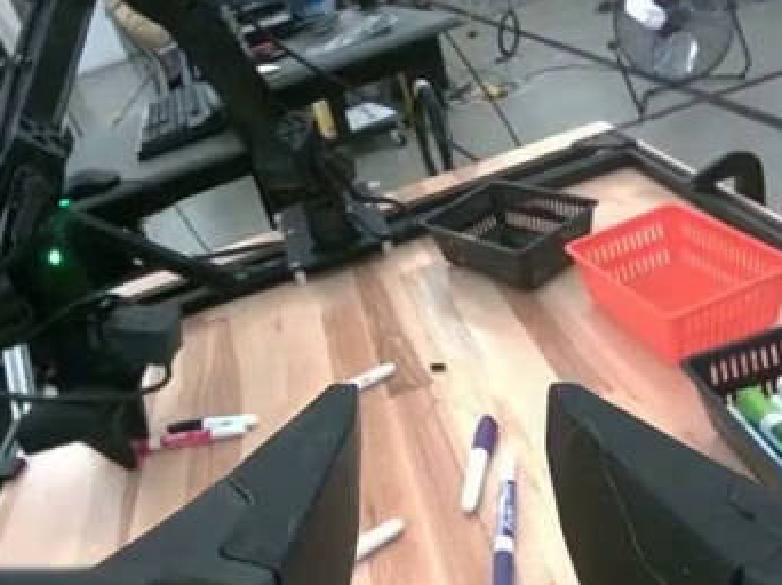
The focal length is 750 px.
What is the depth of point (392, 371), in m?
0.65
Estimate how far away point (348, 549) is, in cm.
9.2
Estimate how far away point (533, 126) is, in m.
3.57
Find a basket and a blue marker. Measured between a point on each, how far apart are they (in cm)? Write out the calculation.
Basket: at (687, 279), depth ≈ 64.0 cm
Blue marker: at (504, 549), depth ≈ 44.2 cm
Difference across the image ≈ 25.0 cm
Depth difference = 64.0 − 44.2 = 19.8 cm
Straight-line distance = √(difference across the image² + depth difference²) = √(25.0² + 19.8²) = 31.9 cm
